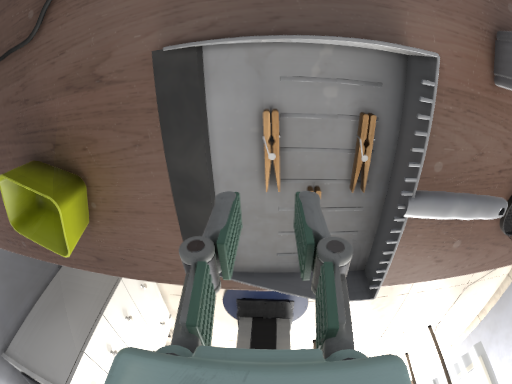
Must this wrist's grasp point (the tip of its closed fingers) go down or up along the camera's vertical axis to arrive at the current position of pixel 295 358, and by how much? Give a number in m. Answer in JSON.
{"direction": "down", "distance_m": 0.022}

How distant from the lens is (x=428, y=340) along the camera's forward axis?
1901mm

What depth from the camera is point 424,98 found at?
14.4 cm

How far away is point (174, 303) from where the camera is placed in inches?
65.30

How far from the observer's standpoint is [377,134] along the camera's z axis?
204 millimetres

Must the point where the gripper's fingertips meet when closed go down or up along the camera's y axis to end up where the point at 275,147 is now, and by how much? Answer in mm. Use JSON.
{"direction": "up", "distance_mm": 53}

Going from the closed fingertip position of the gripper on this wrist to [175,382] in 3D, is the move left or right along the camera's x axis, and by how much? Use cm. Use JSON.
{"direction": "left", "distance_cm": 2.3}

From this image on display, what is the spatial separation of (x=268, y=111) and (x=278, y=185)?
65 millimetres

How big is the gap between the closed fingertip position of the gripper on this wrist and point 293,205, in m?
0.113

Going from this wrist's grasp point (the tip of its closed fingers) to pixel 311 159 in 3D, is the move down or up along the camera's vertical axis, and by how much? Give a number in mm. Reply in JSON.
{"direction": "up", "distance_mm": 46}

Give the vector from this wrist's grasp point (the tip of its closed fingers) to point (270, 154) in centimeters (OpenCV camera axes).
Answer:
(0.6, -4.8, 7.3)

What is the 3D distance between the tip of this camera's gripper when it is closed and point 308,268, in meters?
0.035

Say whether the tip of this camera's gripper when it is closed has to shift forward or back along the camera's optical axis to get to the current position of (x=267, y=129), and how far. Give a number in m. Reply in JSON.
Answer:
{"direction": "forward", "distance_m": 0.064}

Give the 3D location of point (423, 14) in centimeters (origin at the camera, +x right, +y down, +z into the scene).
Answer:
(14.1, -15.0, 14.8)

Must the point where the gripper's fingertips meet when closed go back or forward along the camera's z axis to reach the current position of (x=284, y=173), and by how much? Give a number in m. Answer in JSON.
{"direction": "forward", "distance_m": 0.093}

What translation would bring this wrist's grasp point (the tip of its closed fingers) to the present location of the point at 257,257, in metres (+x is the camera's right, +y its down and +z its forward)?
(-0.004, 0.055, 0.145)

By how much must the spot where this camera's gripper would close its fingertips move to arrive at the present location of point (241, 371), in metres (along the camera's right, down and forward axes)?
(-0.009, 0.021, -0.089)

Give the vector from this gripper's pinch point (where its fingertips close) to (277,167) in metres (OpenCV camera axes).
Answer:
(0.012, -0.038, 0.079)
